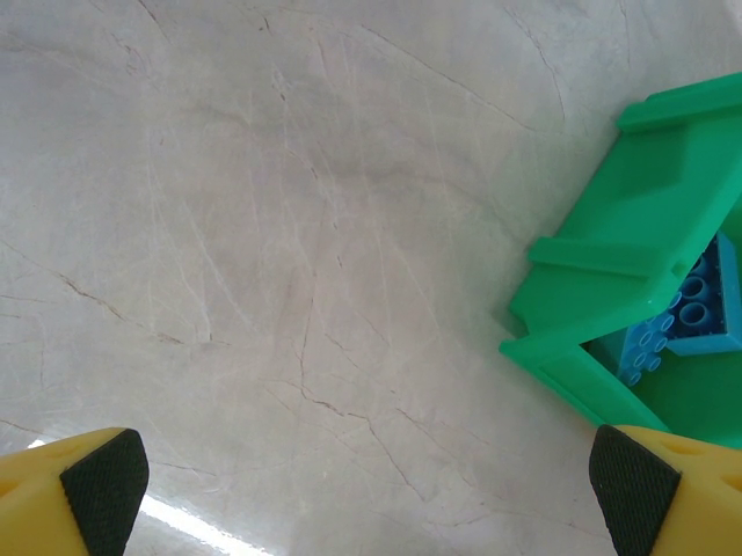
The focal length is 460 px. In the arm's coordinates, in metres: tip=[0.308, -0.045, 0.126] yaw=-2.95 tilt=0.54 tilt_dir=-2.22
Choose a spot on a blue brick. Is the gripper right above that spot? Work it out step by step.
Blue brick: at (684, 319)
Going straight down, the gripper lands at: (260, 339)
Error right in the image ~ 0.212 m
Error up in the image ~ -0.001 m
Image right, in the arm's axes = (cos(yaw), sin(yaw)) = (cos(-2.95), sin(-2.95)) = (-0.982, -0.190)
Image up, in the arm's axes = (-sin(yaw), cos(yaw)) = (0.190, -0.982)
Move = error right * image right + error up * image up = 0.212 * (-0.982, -0.190) + (-0.001) * (0.190, -0.982) = (-0.208, -0.039) m
New position = tip + move = (0.308, -0.045) + (-0.208, -0.039) = (0.100, -0.084) m
Distance to move = sqrt((-0.208)**2 + (-0.039)**2) = 0.212 m
Lined up (within 0.02 m)? 0.212 >= 0.02, so no
